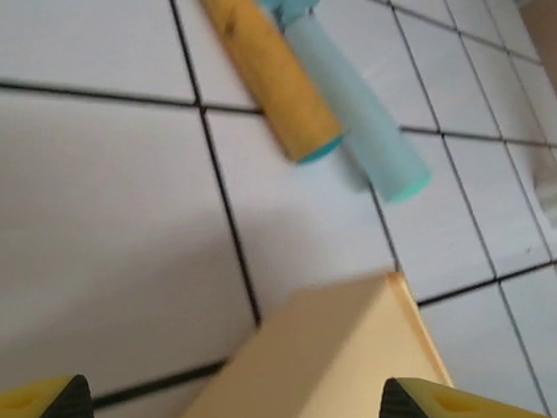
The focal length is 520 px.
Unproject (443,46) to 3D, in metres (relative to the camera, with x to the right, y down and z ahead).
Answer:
(0.126, -0.125, 0.413)

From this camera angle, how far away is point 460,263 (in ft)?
1.014

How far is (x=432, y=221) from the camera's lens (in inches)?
12.00

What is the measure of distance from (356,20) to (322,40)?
0.084m

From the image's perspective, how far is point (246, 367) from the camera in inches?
6.40

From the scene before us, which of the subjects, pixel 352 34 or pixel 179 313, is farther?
pixel 352 34

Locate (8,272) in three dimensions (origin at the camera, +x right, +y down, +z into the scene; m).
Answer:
(-0.074, 0.018, 0.136)

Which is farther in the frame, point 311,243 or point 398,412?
point 311,243

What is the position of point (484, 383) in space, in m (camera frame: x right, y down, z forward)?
(0.107, 0.091, 0.280)

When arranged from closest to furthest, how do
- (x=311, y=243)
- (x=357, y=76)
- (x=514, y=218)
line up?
(x=311, y=243)
(x=357, y=76)
(x=514, y=218)

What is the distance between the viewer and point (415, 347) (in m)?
0.165

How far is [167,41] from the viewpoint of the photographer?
0.689 ft

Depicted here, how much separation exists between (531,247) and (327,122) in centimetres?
23.7

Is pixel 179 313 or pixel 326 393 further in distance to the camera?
pixel 179 313

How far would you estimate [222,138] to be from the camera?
8.34 inches

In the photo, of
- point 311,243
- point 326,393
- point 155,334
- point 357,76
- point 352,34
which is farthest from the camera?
point 352,34

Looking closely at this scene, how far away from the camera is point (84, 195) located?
6.33 inches

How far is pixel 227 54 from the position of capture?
0.233m

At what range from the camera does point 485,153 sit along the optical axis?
0.392 meters

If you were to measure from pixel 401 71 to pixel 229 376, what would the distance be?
9.92 inches

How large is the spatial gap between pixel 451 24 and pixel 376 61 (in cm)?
15.0

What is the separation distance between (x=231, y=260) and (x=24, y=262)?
7.6 cm

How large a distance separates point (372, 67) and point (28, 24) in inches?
8.27
